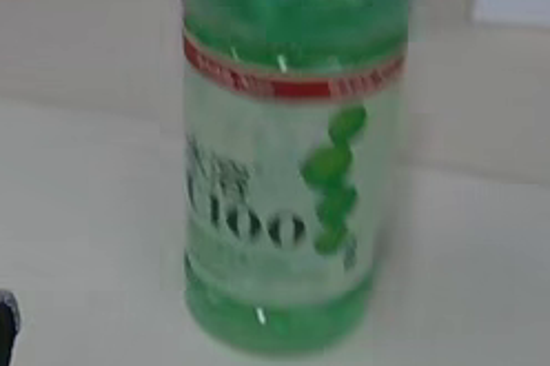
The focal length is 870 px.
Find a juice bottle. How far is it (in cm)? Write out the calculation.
Position in the image: (298, 147)
Opposite edges: (182, 37), (409, 37)
Size in the image = 409 − 182 = 227 px
Actual size ≈ 5.9 cm
Distance from the camera = focal length × actual size ÷ size in the image = 870 × 5.9 ÷ 227 = 22.6 cm
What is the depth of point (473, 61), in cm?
42.2
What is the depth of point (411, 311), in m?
0.30
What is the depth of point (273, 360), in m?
0.28
